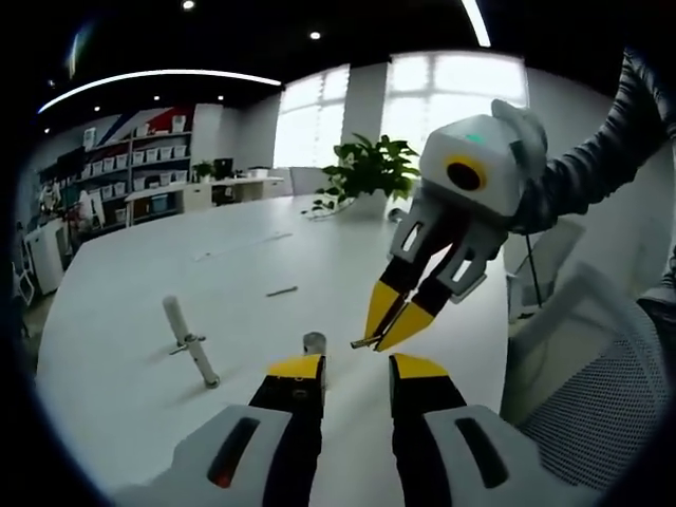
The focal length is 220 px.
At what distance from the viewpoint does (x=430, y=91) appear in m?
2.087

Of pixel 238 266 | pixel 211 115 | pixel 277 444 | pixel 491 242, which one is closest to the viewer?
pixel 277 444

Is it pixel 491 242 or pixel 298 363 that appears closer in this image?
pixel 298 363

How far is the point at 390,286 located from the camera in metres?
0.160

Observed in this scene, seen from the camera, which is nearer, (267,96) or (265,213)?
(265,213)

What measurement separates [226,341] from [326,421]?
0.499ft

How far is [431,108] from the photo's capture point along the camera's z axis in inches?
84.68

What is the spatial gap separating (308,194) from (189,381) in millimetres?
1396

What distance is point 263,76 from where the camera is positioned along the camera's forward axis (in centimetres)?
312.2

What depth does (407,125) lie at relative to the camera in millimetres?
2394

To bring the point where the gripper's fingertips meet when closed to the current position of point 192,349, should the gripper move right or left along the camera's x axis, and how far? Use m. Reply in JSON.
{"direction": "left", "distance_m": 0.138}

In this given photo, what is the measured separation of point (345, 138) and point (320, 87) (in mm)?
1366

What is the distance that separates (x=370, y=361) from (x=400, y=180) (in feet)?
2.625

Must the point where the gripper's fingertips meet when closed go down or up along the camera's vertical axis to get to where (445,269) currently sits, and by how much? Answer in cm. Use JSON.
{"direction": "up", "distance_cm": 5.1}

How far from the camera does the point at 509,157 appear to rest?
90 millimetres

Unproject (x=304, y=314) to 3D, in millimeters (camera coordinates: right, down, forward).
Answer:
(-65, 77, 300)

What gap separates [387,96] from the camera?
2.377 m

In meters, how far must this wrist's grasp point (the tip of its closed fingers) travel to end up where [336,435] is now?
0.096

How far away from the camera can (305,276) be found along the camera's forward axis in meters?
0.403

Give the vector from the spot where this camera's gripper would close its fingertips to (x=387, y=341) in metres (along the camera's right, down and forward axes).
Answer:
(0.021, 0.000, 0.034)

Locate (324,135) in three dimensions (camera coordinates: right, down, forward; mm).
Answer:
(-444, -2008, 3246)

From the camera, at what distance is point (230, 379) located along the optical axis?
0.179 meters

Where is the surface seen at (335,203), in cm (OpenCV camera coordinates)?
(-6.4, -21.4, 84.3)

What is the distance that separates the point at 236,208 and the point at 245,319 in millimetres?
816

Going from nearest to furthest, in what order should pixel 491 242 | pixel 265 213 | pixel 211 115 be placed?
pixel 491 242 → pixel 265 213 → pixel 211 115

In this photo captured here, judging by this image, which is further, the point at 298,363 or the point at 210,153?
the point at 210,153

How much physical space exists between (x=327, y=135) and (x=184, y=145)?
3308 mm
